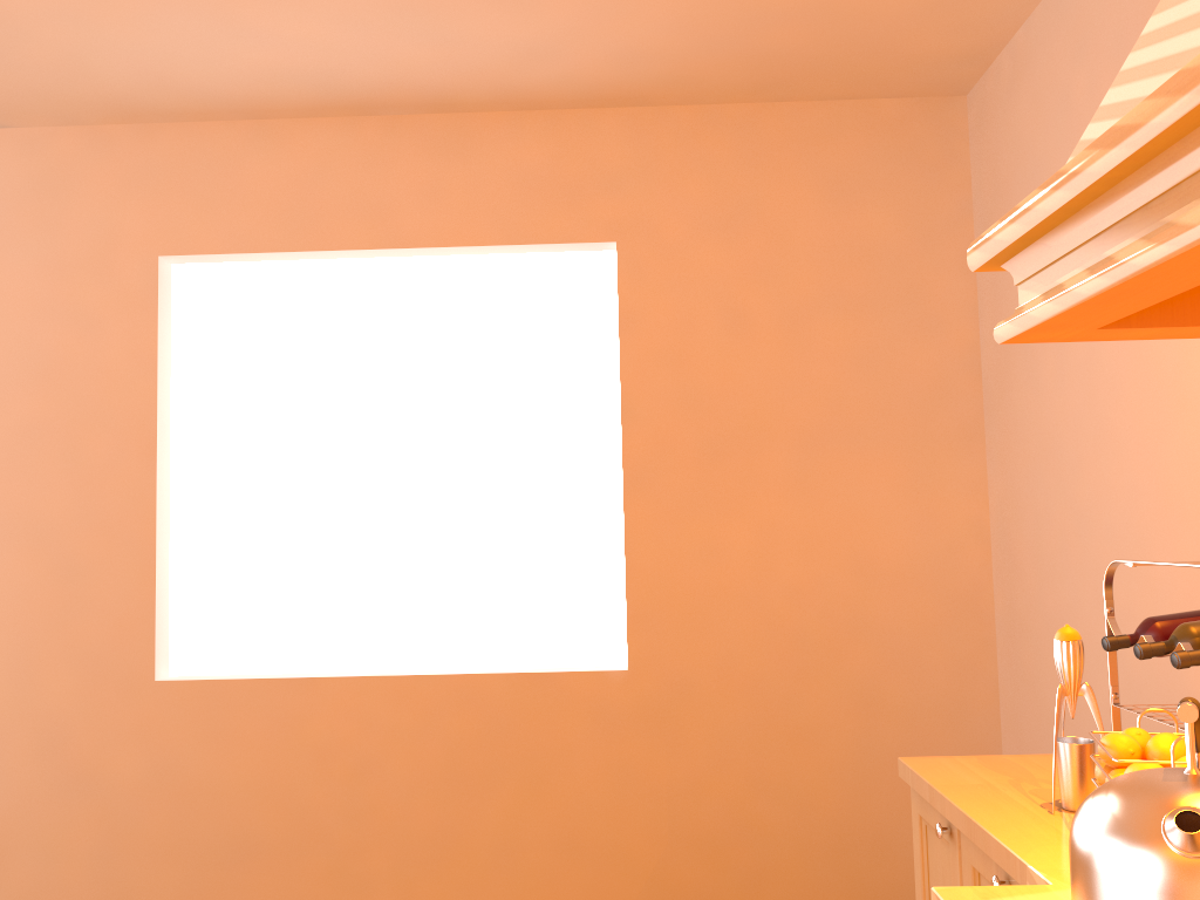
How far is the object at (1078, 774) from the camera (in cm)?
163.4
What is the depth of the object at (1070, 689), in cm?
165.5
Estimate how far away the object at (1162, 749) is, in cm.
142.9
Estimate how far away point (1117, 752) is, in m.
1.44
